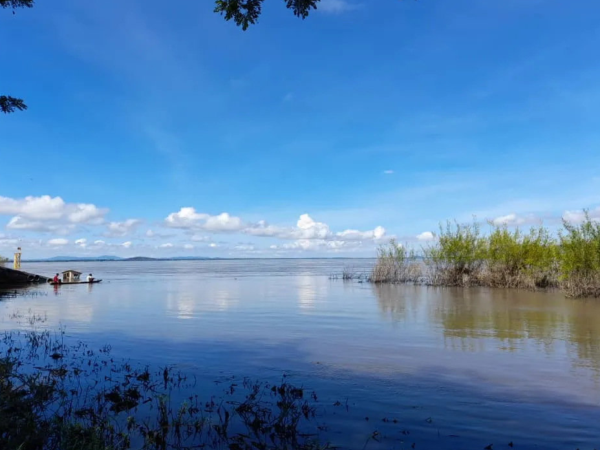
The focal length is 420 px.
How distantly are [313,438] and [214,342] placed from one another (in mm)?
7873

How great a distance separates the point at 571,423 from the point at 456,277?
31270 millimetres

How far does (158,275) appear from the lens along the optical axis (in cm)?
6187

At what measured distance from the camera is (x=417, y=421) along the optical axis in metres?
6.81

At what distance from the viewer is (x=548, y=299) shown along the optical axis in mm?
25678

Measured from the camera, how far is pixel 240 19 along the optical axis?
6771 mm

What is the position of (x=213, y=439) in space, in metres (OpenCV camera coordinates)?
(-1.22, 3.03, 6.01)

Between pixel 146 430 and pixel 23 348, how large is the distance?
764 centimetres

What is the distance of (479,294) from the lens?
29.5 meters

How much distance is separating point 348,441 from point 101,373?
6.07 m

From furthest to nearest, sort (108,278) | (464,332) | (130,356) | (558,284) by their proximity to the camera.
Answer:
1. (108,278)
2. (558,284)
3. (464,332)
4. (130,356)

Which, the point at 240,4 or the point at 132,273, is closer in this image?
the point at 240,4

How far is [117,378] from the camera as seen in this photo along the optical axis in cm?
901

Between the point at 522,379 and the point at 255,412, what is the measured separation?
235 inches

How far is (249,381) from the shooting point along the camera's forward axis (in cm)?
905

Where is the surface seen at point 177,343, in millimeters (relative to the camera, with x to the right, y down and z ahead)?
(-3817, 3697, 13207)

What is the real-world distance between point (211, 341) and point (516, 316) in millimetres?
13599

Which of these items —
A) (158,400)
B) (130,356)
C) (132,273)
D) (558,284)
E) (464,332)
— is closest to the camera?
(158,400)

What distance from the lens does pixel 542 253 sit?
32.8m

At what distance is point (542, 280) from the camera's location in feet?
109

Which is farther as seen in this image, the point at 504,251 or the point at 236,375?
the point at 504,251

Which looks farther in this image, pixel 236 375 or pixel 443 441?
pixel 236 375

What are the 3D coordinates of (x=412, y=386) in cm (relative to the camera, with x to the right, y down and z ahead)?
(230, 329, 873)
